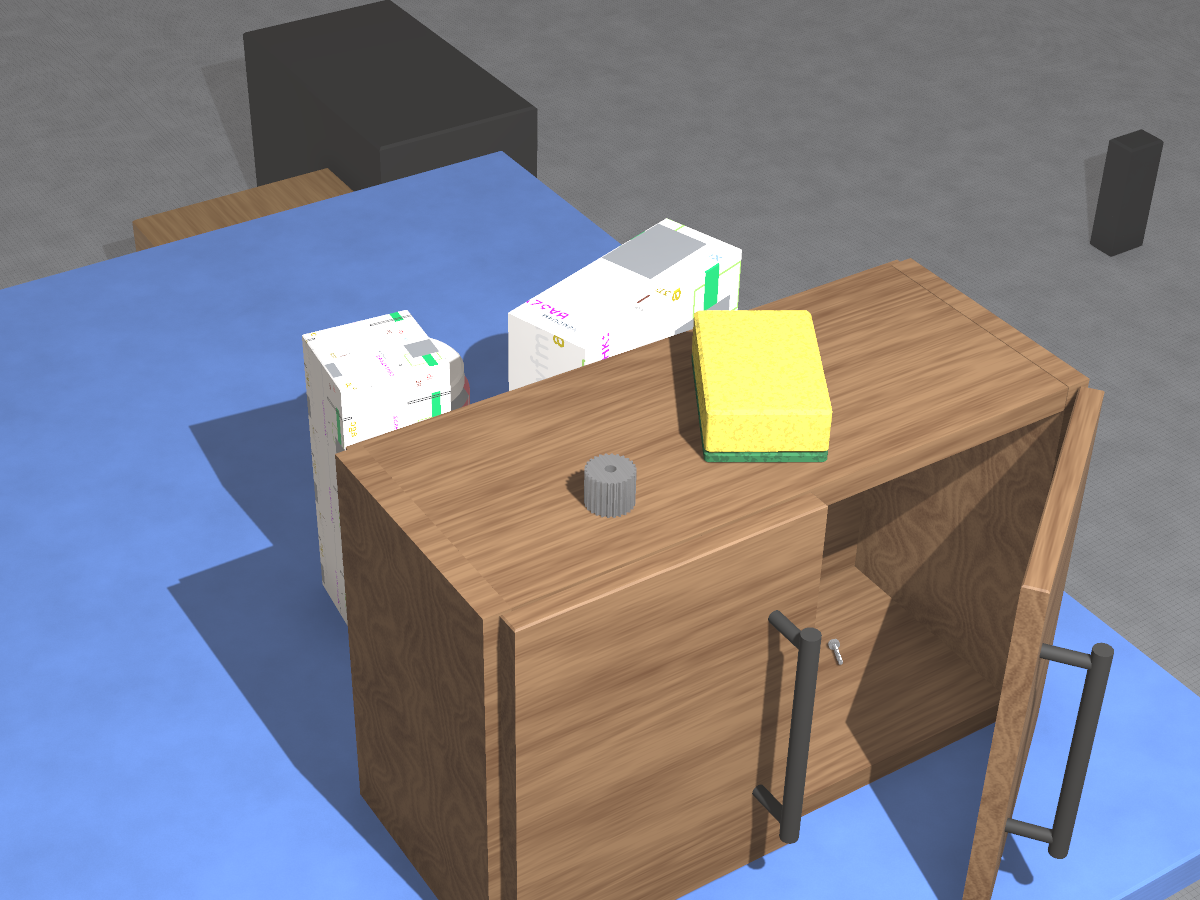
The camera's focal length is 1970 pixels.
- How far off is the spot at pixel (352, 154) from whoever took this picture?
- 300.8cm
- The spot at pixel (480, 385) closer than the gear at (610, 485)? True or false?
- False
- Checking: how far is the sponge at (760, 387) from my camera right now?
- 103.2cm
